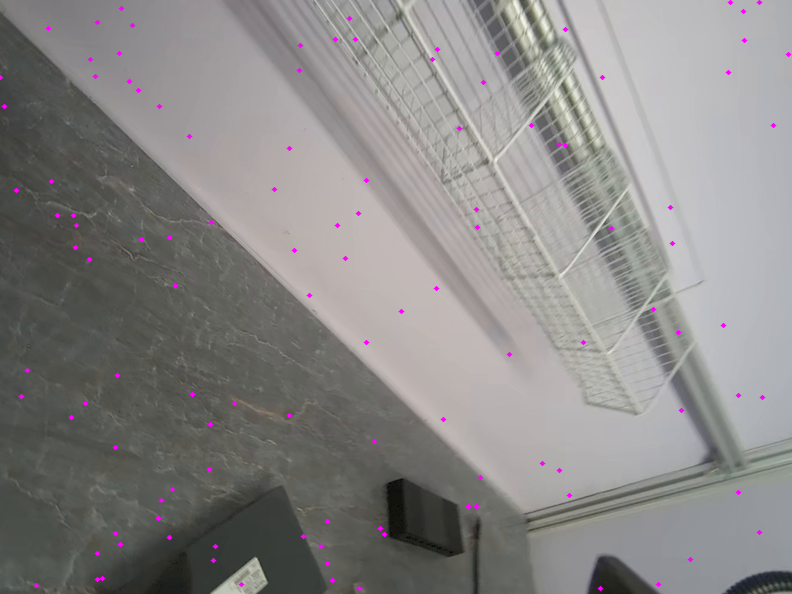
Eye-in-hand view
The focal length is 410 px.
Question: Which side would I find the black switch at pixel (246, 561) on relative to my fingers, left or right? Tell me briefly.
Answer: Left!

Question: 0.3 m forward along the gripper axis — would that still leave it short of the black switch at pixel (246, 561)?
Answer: no

